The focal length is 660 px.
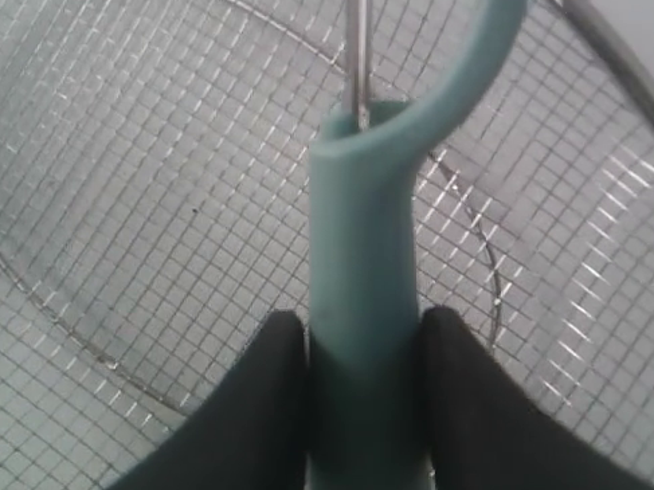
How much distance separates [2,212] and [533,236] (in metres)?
0.18

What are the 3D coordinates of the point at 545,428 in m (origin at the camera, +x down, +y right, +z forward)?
(0.021, 0.025, 0.077)

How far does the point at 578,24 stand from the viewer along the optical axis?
0.463 ft

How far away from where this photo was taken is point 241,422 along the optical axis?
3.45 inches

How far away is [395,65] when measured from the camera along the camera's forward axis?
20.5cm

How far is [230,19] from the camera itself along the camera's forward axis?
0.713ft

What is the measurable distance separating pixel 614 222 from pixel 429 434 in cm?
12.8

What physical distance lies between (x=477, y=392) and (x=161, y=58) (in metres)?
0.18

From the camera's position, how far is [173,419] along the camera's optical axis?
0.23 metres

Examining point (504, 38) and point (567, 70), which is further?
point (567, 70)

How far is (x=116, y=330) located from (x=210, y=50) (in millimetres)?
100

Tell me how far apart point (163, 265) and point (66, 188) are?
0.04m

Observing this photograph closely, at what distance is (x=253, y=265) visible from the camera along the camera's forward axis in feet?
0.73

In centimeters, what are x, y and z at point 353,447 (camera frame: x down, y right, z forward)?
(3.1, 0.4, 10.4)

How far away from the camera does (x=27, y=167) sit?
23.4cm

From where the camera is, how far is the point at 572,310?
207mm

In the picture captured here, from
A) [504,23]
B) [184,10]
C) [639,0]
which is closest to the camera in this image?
[504,23]

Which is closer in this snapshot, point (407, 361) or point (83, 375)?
point (407, 361)

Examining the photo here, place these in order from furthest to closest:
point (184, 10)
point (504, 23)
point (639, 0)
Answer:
point (184, 10), point (639, 0), point (504, 23)

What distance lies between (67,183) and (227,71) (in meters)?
0.07

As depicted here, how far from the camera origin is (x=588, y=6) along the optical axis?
0.14 metres

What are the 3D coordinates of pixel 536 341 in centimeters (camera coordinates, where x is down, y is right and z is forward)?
(3.0, 6.6, 20.9)

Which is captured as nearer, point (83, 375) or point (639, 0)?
point (639, 0)
